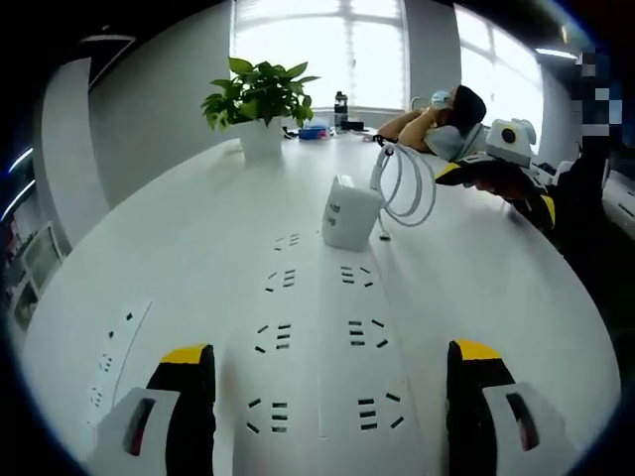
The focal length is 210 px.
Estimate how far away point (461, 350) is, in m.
0.079
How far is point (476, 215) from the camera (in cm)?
26.6
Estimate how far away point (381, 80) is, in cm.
152.5
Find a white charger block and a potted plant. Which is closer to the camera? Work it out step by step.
White charger block: at (351, 212), depth ≈ 14.9 cm
Potted plant: at (265, 93), depth ≈ 45.1 cm
Depths: 14.9 < 45.1
Closer: white charger block
